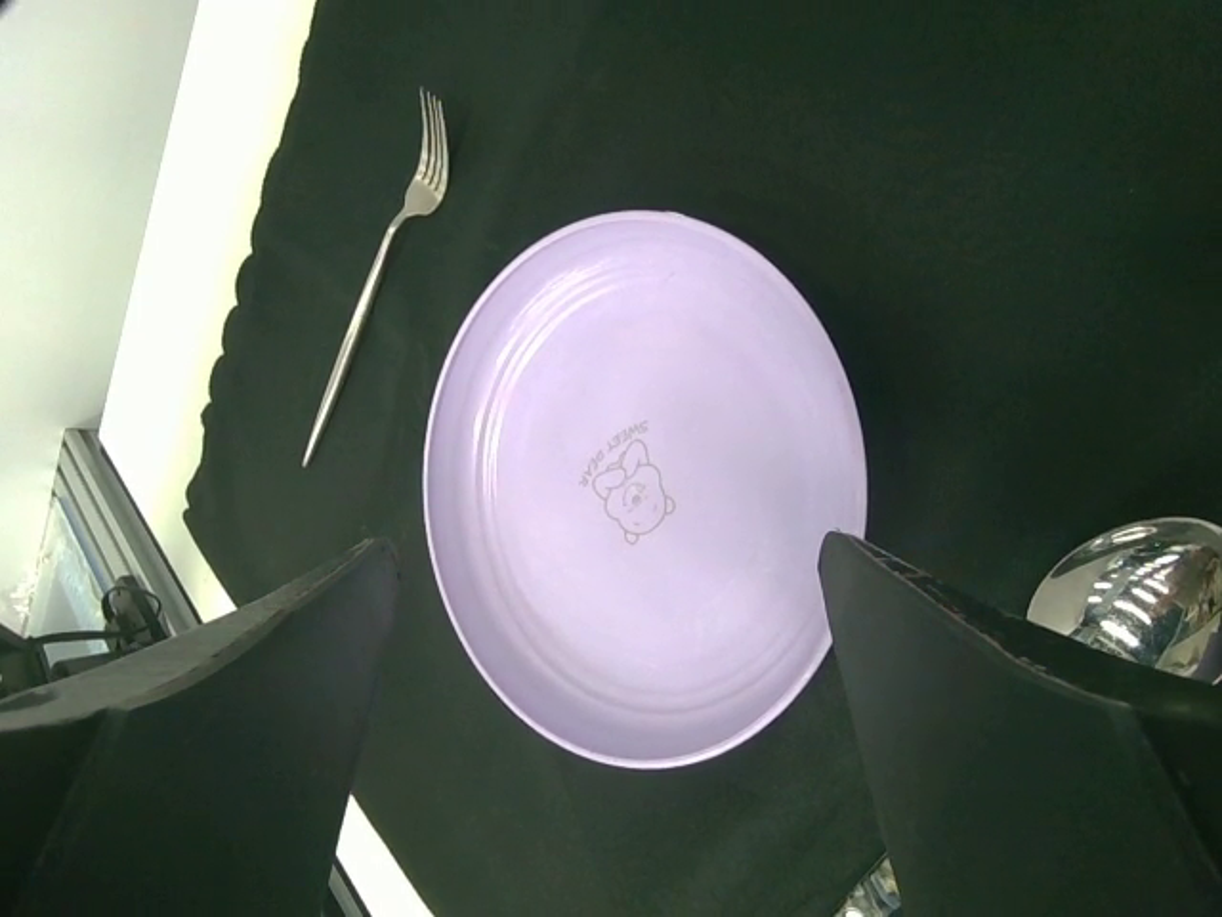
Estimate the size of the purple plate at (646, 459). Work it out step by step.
Actual size ≈ 19.2 cm
Edge pixels: (645, 213), (645, 767)
Apparent size = 767 - 213 = 554 px
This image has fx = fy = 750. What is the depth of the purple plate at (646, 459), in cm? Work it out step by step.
Distance = focal length * actual size / apparent size = 750 * 19.2 / 554 = 26.0 cm
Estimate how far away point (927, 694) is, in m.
0.101
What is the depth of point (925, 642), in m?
0.102
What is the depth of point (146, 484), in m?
0.610
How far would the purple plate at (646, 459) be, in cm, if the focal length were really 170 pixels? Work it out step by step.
Distance = focal length * actual size / apparent size = 170 * 19.2 / 554 = 5.9 cm
